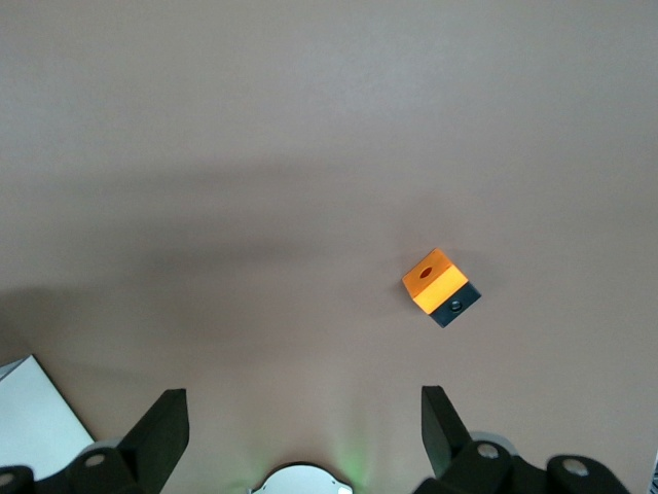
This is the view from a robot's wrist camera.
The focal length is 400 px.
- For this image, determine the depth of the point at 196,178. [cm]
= 54.7
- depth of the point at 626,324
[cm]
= 65.3
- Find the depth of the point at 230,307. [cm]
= 61.1
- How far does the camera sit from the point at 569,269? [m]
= 0.616
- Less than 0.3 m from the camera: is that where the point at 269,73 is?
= No.
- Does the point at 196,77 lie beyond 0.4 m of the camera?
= Yes.
